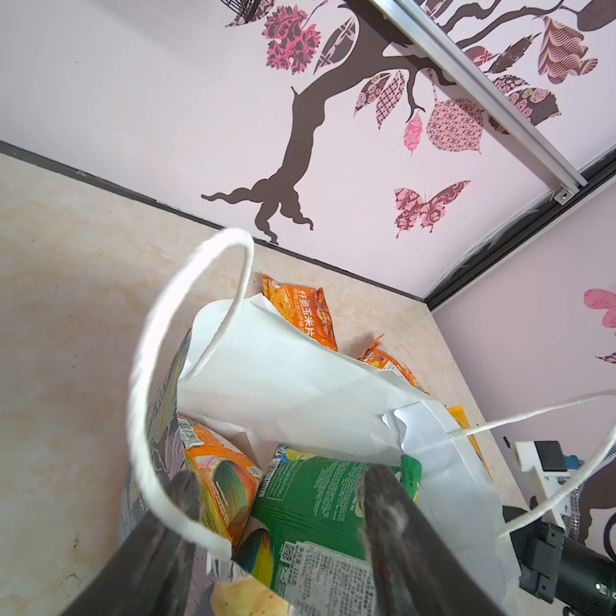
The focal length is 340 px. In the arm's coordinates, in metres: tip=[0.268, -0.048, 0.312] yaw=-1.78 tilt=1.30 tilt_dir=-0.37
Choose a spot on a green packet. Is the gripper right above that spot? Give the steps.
Green packet: pixel (303, 550)
Going straight down, the gripper lands at: (86, 612)
Error right in the image ≈ 0.114 m
Error up in the image ≈ 0.024 m
Image right, in the arm's axes = (cos(yaw), sin(yaw)) = (cos(-1.78), sin(-1.78)) = (-0.208, -0.978)
Image up, in the arm's axes = (-sin(yaw), cos(yaw)) = (0.978, -0.208)
Move = error right × image right + error up × image up = 0.114 × (-0.208, -0.978) + 0.024 × (0.978, -0.208) = (0.000, -0.116) m
New position = tip + move = (0.268, -0.048) + (0.000, -0.116) = (0.268, -0.164) m
Distance to move = √(0.000² + (-0.116)²) = 0.116 m
Lined up (within 0.02 m)? 0.116 ≥ 0.02, so no
